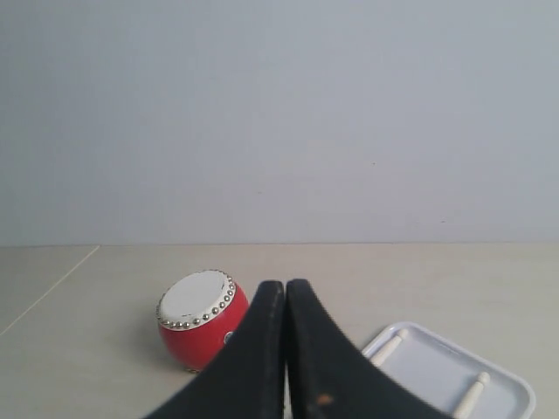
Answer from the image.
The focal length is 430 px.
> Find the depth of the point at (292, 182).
about 78.2 cm
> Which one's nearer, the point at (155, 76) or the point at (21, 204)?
the point at (155, 76)
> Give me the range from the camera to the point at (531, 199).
about 64.0 cm
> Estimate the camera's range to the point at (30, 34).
about 81.7 cm
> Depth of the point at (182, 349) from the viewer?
about 61.1 cm
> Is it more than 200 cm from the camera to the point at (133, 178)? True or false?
false
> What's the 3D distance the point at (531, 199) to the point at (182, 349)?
about 55.2 cm
